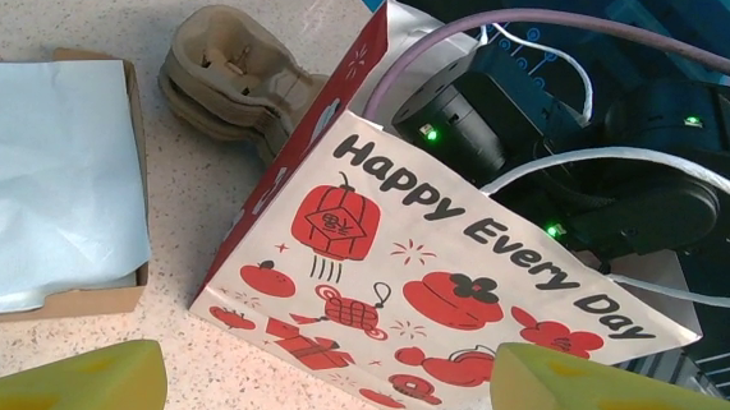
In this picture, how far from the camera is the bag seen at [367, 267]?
Approximately 11 in.
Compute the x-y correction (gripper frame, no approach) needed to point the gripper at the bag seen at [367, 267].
To line the gripper up with the bag seen at [367, 267] in its own frame, it should move 1 in to the right and 4 in down.
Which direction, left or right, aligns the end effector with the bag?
Right, I think.
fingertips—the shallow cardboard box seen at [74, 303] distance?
I estimate 12 in.
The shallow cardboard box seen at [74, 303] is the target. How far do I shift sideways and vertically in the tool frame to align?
Move 7 in to the left and 6 in down.
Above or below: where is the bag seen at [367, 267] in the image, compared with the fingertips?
In the image, the bag seen at [367, 267] is above the fingertips.
